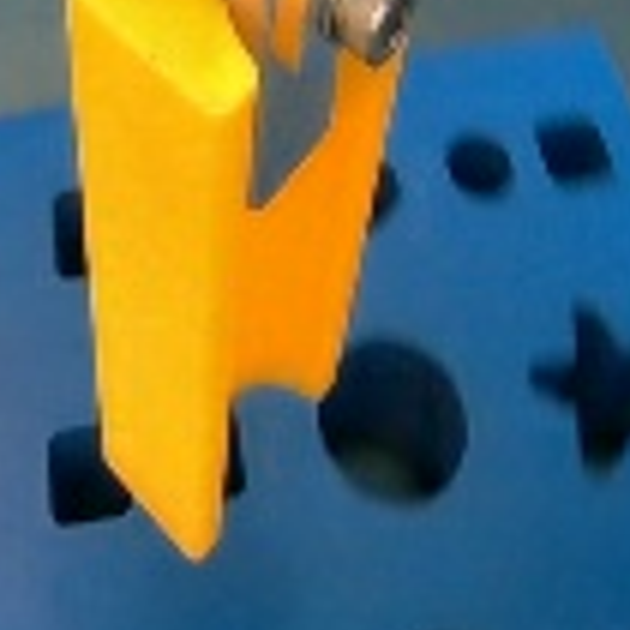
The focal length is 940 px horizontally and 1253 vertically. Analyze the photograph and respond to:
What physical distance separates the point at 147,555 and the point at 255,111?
6.02 inches

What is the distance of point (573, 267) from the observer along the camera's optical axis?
0.311 m

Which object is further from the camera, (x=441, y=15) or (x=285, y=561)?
(x=441, y=15)

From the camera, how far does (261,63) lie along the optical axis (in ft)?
0.395

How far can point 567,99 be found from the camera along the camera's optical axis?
0.343m

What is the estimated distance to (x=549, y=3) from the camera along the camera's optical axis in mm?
441

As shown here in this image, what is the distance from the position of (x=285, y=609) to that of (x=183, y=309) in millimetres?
124

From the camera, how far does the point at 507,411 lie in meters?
0.286

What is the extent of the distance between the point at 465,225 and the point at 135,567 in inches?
5.38

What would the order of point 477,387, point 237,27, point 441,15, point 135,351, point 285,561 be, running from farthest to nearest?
point 441,15
point 477,387
point 285,561
point 135,351
point 237,27

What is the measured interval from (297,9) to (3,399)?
0.188 m

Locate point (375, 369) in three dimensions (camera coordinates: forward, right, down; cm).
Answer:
(30.1, 1.8, 1.3)

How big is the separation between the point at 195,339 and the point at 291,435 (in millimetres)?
131

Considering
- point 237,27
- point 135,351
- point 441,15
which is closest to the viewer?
point 237,27

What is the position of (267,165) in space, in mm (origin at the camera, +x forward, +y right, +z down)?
(133, -7, -16)

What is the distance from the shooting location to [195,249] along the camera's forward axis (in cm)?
13.4

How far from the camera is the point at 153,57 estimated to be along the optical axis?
0.117 meters

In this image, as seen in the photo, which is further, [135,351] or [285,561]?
[285,561]

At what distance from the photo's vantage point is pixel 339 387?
30.1 cm

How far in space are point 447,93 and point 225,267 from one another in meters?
0.218

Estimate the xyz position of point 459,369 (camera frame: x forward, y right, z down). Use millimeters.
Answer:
(290, 42, 12)

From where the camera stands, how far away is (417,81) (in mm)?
342

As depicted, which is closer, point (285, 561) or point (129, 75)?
point (129, 75)
